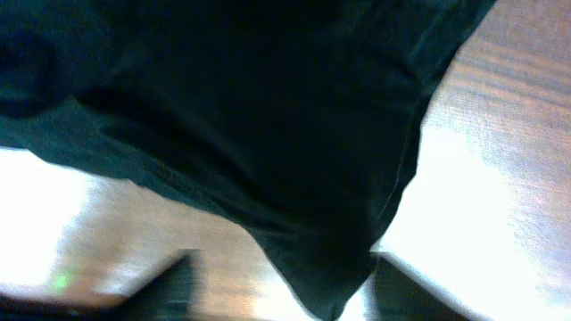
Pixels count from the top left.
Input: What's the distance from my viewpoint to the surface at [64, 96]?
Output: Around 206 millimetres
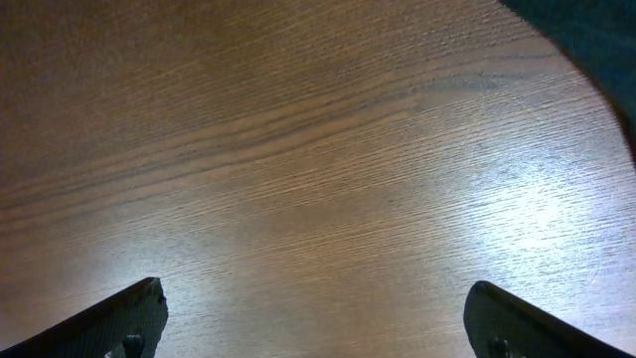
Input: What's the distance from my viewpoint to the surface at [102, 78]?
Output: Around 208 millimetres
